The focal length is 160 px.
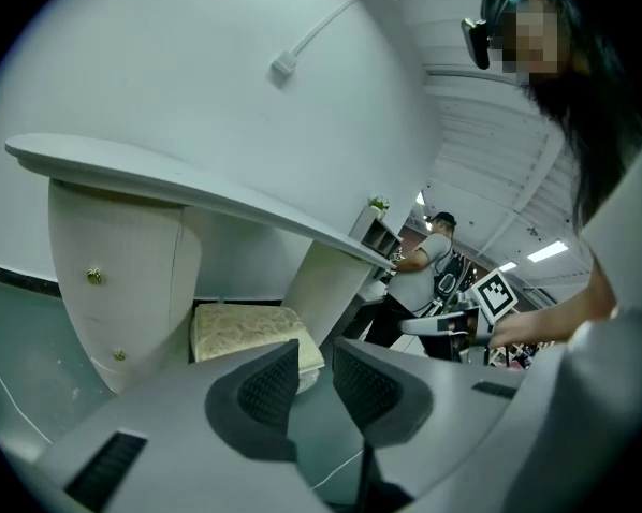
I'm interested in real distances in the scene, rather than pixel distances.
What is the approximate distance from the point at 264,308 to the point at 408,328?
0.40 m

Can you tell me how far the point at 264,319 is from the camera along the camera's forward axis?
0.43 metres

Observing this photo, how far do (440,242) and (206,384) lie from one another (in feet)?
3.97

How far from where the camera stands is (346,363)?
0.279 ft

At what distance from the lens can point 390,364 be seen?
0.06 meters

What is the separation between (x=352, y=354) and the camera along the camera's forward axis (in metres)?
0.08

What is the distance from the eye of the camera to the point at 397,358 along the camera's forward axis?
6.9 centimetres

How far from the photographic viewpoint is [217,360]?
0.07 meters

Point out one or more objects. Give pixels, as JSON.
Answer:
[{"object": "stool", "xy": [252, 333]}]

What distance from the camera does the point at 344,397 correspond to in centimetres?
8.0

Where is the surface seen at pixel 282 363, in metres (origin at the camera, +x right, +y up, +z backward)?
(-0.022, -0.063, -0.083)

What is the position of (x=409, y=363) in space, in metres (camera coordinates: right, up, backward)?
(0.042, -0.051, -0.063)

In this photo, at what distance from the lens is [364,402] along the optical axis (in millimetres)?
67
